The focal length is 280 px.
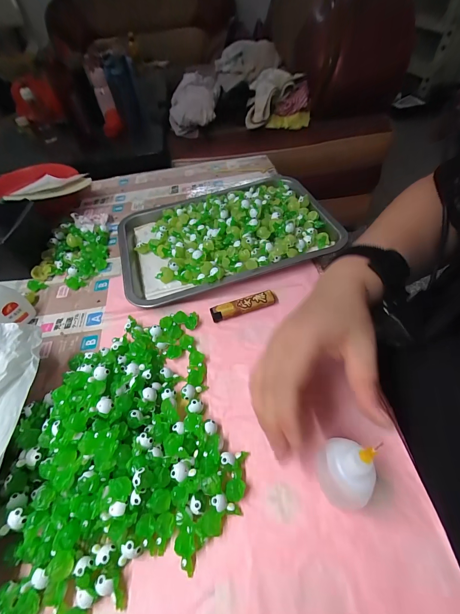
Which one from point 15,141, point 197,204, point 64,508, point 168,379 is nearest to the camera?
point 64,508

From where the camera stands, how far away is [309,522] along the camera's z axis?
21.7cm

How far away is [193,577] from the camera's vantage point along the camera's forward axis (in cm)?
20.5

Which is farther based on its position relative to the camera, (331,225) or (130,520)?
(331,225)

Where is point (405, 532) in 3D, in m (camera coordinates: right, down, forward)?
(0.131, 0.168, 0.209)

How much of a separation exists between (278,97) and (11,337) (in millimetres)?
962

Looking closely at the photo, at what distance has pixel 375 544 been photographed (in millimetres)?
206

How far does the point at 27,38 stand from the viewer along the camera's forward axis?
186.7 centimetres

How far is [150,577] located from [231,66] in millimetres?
1381

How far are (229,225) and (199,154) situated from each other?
0.696 metres

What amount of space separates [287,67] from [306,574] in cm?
154.6

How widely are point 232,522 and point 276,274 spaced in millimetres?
272

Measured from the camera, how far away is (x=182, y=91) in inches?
34.54

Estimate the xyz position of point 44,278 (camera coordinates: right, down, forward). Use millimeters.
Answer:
(-273, -42, 412)

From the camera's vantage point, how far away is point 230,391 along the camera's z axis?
288 mm

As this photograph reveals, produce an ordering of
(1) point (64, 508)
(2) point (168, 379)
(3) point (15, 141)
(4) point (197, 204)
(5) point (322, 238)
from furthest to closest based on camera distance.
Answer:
(3) point (15, 141) → (4) point (197, 204) → (5) point (322, 238) → (2) point (168, 379) → (1) point (64, 508)

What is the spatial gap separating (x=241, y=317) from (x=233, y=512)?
0.634 feet

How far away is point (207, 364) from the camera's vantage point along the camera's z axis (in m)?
0.310

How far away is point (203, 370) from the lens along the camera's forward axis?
301 millimetres

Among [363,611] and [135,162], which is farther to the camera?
[135,162]

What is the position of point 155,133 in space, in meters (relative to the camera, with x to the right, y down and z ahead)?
(-0.276, -0.642, 1.037)

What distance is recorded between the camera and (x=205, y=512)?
8.59 inches

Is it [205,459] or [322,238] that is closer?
[205,459]
